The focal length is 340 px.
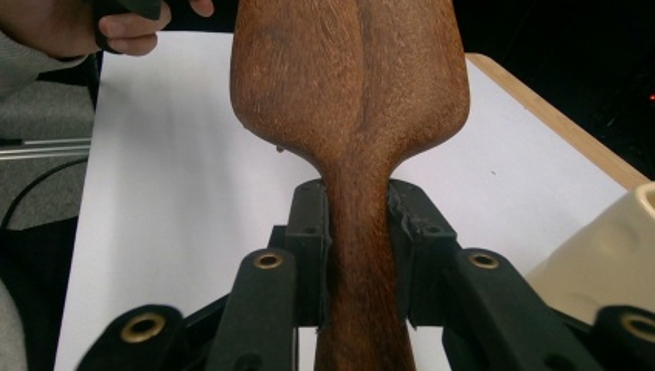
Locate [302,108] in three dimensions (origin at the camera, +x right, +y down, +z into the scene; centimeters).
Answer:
(-0.7, -2.0, 8.9)

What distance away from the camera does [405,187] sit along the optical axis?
3.70 inches

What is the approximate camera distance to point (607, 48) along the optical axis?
1.202 metres

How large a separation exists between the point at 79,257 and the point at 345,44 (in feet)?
0.696

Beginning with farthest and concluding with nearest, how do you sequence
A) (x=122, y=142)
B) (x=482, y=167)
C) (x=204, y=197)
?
1. (x=482, y=167)
2. (x=122, y=142)
3. (x=204, y=197)

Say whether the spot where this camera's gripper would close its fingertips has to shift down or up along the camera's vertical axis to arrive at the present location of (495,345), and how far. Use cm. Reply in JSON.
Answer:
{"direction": "down", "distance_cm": 1.7}

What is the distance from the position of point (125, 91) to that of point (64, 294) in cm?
18.7

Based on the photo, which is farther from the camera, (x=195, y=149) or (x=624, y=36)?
(x=624, y=36)

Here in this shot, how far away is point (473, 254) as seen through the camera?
0.069 meters

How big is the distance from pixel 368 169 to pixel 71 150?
1.357 m

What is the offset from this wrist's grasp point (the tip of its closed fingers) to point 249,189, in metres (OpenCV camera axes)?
(-0.070, -0.003, 0.155)

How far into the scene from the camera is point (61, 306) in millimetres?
253

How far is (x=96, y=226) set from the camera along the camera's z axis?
222 millimetres

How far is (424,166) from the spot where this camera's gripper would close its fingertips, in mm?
231

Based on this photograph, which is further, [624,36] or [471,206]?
[624,36]

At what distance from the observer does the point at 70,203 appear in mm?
1003

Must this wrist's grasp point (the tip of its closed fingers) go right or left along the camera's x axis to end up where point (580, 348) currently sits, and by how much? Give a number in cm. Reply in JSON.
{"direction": "right", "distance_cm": 2.5}

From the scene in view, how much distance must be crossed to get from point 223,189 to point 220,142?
0.055 metres

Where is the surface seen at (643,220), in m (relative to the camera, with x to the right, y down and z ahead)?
(0.148, 0.016, 0.156)

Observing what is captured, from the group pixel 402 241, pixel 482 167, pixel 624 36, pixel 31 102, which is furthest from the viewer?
pixel 31 102

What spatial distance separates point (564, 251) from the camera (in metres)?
0.198

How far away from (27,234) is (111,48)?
20.6 cm

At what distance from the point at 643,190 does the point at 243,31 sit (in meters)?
0.198

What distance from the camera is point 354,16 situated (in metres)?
0.095

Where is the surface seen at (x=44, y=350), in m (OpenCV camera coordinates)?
(-0.192, 0.112, 0.226)

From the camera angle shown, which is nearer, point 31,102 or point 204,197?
point 204,197

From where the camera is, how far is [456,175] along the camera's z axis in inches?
12.79
